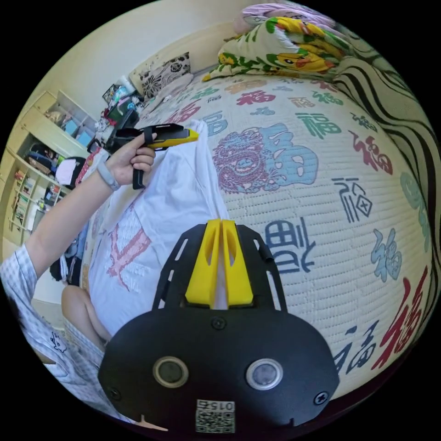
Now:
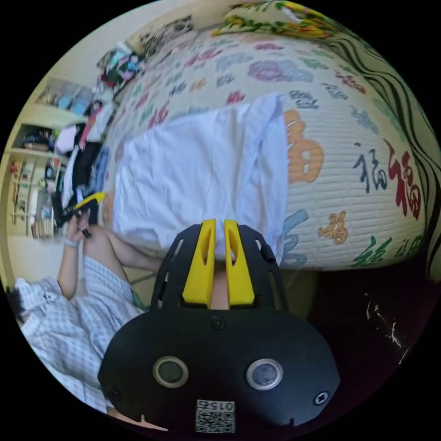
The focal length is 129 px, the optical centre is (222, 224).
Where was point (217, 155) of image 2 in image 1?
hidden
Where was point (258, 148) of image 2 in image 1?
hidden
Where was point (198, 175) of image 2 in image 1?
hidden
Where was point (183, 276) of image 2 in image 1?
on the gripper
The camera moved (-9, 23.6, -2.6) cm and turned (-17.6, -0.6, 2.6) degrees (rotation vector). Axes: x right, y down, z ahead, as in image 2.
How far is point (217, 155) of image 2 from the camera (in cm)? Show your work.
Match in image 1: hidden, so can't triangulate
Depth ≈ 22.5 cm
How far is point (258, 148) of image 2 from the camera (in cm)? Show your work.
Match in image 1: hidden, so can't triangulate
Depth ≈ 19.6 cm
